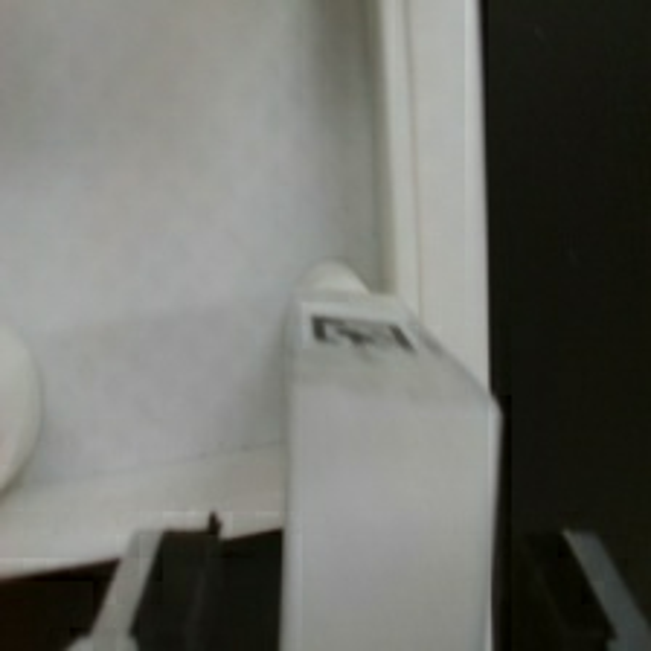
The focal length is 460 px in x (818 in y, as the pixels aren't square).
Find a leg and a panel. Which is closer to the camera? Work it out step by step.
Leg: at (393, 466), depth ~ 7.3 cm
Panel: at (175, 233), depth ~ 15.3 cm
Depths: 7.3 < 15.3
Closer to the camera: leg
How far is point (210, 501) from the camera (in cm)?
14.0
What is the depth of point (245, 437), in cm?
16.3
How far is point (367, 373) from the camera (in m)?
0.077
